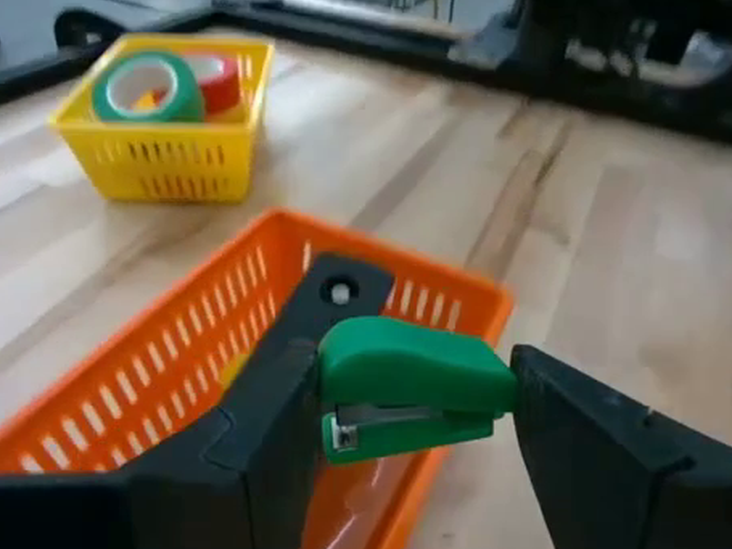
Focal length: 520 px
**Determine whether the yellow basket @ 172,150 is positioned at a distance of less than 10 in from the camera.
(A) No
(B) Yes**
(A) No

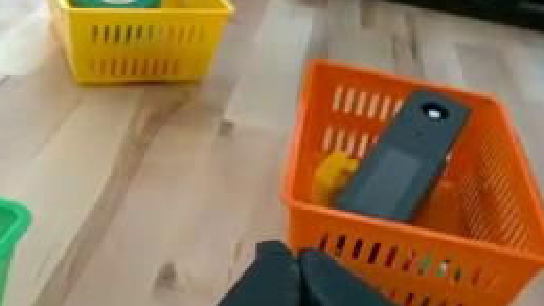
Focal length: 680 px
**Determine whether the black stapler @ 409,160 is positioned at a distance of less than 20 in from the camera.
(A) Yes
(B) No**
(A) Yes

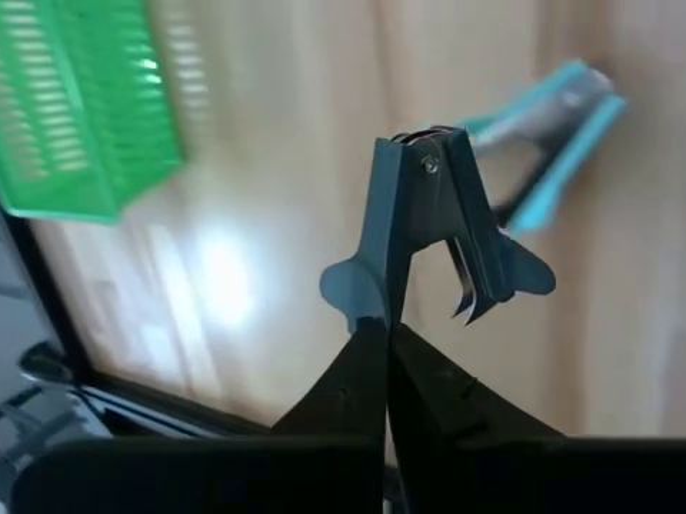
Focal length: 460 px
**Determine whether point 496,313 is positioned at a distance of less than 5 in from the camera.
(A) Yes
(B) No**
(B) No

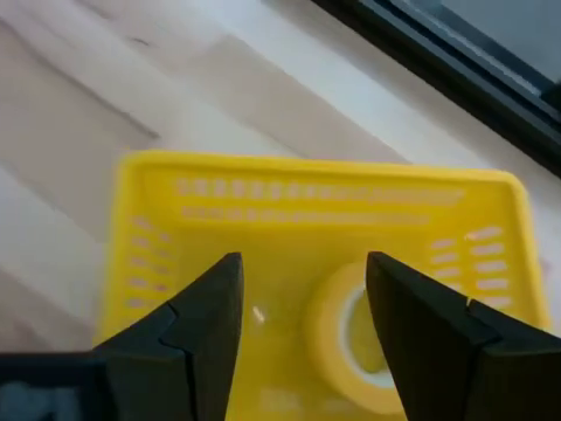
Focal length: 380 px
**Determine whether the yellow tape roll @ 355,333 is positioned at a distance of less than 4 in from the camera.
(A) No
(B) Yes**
(A) No

